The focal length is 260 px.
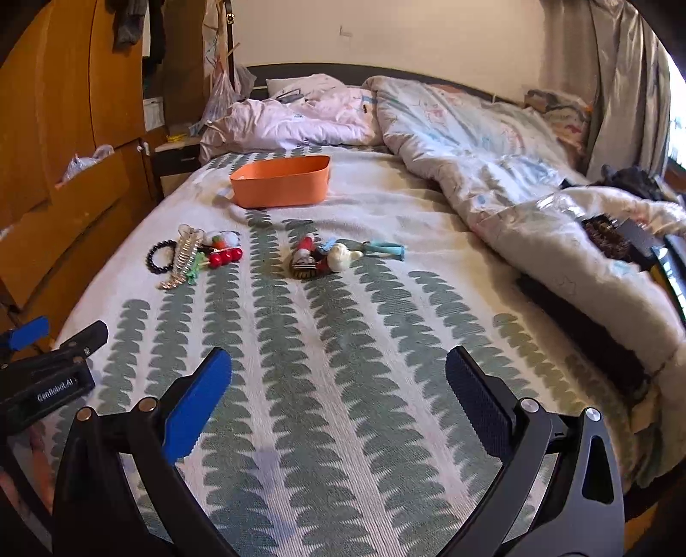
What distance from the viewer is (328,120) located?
0.928m

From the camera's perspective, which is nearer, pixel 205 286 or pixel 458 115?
pixel 205 286

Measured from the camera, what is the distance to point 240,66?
3.423 feet

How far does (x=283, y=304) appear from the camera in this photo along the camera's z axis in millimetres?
297

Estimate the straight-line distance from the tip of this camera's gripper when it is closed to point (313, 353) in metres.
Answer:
0.117

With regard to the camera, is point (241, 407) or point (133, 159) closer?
point (241, 407)

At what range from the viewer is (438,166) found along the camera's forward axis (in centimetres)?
54.4

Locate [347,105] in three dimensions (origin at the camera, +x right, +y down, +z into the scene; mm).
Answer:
(38, -724, 970)

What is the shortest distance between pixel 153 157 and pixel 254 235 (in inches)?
58.07

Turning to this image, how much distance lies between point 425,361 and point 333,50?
1.827 meters

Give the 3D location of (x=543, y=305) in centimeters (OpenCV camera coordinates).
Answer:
(30.1, 4.5, 30.3)

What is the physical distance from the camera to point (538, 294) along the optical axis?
0.318 metres

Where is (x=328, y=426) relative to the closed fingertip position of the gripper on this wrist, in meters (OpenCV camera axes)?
(-0.009, 0.082, 0.055)

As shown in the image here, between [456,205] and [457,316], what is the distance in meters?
0.293

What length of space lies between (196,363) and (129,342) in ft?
0.320

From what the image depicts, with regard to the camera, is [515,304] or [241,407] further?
[515,304]

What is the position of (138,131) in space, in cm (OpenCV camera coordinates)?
(-117.1, -83.8, 104.7)

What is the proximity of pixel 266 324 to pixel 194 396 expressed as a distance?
0.203 metres

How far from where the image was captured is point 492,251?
0.392 meters

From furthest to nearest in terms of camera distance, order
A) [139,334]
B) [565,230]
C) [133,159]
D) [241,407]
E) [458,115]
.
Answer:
[133,159] → [458,115] → [565,230] → [139,334] → [241,407]

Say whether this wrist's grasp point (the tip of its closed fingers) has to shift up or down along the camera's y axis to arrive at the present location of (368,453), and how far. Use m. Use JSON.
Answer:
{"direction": "down", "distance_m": 0.097}

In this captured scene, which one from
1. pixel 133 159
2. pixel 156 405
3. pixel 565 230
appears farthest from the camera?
pixel 133 159

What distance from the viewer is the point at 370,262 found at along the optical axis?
336 mm

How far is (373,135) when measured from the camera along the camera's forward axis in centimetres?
93.5

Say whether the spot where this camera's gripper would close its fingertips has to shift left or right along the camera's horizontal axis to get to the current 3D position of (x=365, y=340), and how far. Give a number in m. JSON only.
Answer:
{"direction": "right", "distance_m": 0.024}

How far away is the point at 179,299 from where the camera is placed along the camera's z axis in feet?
0.966

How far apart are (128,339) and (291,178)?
36.7 centimetres
